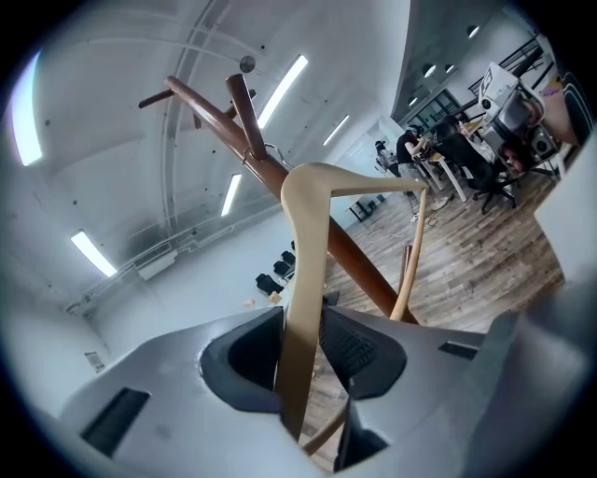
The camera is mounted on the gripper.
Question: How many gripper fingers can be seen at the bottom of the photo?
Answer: Two

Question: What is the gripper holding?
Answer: A clothes hanger

Question: Which of these two is further from the camera: the surface at (429, 241), the surface at (185, 189)?
Answer: the surface at (185, 189)

Question: Verify: the surface at (340, 152) has smaller depth from the camera than the surface at (235, 288).
Answer: nope

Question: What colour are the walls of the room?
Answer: White

Question: What is the distance between the camera and the rack at (354, 267)?
Answer: roughly 0.16 m

